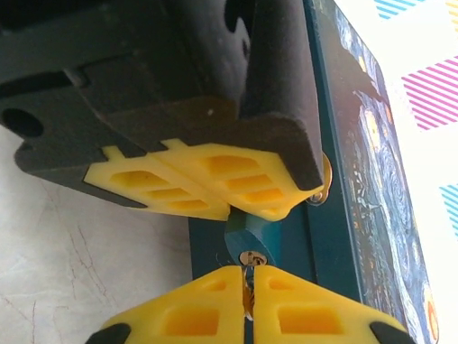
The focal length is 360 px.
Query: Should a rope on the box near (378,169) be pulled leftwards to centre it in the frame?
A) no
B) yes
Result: B
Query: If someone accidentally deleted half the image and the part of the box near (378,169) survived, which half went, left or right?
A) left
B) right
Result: A
